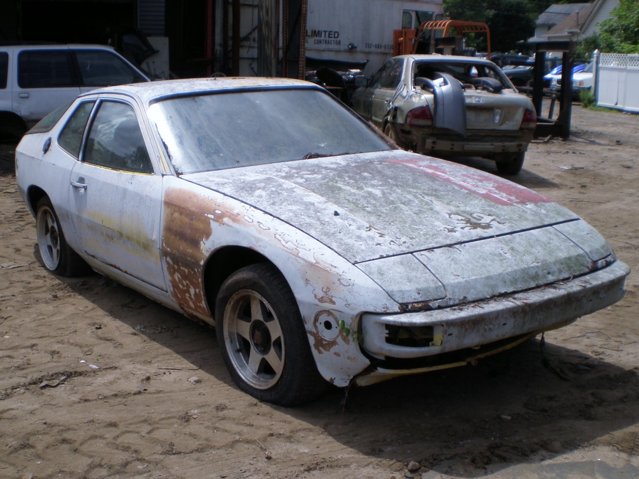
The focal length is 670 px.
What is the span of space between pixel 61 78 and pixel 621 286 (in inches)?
347

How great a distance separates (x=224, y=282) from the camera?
3377mm

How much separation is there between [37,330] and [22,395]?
2.93 feet

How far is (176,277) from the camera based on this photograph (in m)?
3.59

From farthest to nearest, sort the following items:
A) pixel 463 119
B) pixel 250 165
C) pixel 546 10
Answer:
pixel 546 10, pixel 463 119, pixel 250 165

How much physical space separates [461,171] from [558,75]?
2577 cm

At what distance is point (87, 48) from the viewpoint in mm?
9906

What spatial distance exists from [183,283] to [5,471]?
4.00 ft

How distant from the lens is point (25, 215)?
7074 millimetres

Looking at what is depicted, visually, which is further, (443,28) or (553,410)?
(443,28)

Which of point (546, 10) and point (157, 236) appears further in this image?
point (546, 10)

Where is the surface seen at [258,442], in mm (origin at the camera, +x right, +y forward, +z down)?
(-267, 2916, 884)

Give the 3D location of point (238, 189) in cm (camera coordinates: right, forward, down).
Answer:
(-41, 342, -25)

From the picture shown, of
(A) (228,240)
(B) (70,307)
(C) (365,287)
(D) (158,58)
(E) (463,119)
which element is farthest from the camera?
(D) (158,58)

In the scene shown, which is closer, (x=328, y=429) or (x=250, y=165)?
(x=328, y=429)

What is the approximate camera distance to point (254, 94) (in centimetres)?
432

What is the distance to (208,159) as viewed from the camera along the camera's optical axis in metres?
3.78

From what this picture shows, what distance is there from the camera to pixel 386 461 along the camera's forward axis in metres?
2.76

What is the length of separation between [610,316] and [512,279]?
6.17 feet

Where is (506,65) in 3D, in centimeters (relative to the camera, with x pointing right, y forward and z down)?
(1030, 3703, -959)

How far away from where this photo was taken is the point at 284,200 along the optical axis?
327 cm

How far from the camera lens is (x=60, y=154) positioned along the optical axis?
188 inches

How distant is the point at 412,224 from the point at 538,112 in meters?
11.7
